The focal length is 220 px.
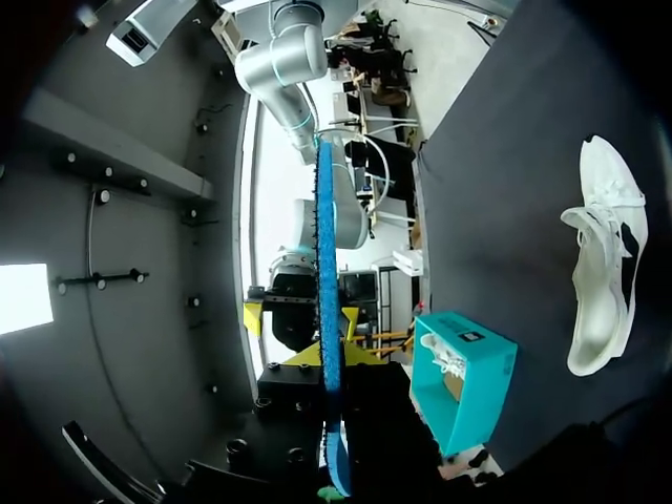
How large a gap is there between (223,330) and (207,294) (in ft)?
1.960

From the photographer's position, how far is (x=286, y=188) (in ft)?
10.572

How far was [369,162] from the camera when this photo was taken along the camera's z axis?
77.81 inches

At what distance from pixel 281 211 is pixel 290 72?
9.918 ft

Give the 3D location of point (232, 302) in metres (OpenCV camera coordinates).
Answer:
(-1.500, 0.677, 3.000)

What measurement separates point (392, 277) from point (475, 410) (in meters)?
2.829

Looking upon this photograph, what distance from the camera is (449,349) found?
1.644 ft

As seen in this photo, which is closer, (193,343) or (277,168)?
(193,343)

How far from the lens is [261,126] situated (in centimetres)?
325.1

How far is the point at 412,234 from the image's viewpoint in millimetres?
2924

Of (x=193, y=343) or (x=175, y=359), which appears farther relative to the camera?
(x=193, y=343)

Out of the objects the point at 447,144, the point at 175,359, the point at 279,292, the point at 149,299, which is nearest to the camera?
the point at 279,292

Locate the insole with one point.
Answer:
[327,315]

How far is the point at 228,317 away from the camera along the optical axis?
9.816ft

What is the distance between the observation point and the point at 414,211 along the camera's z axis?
3.034 m

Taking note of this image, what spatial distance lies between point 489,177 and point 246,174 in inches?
128.50

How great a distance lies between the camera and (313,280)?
30.3 cm

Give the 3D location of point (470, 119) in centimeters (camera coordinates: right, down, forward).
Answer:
(36.4, -36.7, 42.1)
